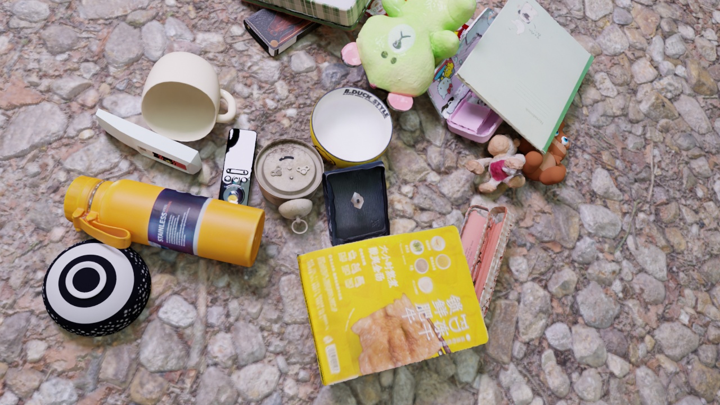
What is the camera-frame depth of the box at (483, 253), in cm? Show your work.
Edge pixels: (510, 211), (482, 312)
True span parallel to the image plane ≈ 15.0 cm
Span in pixels = √((510 - 482)² + (312 - 211)²) = 105 px
Focal length ≈ 520 px
Distance = focal length · true span / span in pixels = 520 · 15.0 / 105 = 74.3 cm
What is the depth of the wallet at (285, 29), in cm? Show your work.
Edge pixels: (270, 56), (316, 23)
True span parallel to the image plane ≈ 8.9 cm
Span in pixels = √((316 - 270)² + (56 - 23)²) = 57 px
Distance = focal length · true span / span in pixels = 520 · 8.9 / 57 = 81.2 cm
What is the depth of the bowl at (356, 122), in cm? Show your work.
Edge pixels: (309, 127), (393, 127)
True span parallel to the image plane ≈ 12.1 cm
Span in pixels = 393 - 309 = 84 px
Distance = focal length · true span / span in pixels = 520 · 12.1 / 84 = 74.9 cm
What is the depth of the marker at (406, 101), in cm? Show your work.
Edge pixels: (387, 99), (443, 62)
True span parallel to the image plane ≈ 10.6 cm
Span in pixels = √((443 - 387)² + (99 - 62)²) = 67 px
Distance = focal length · true span / span in pixels = 520 · 10.6 / 67 = 82.3 cm
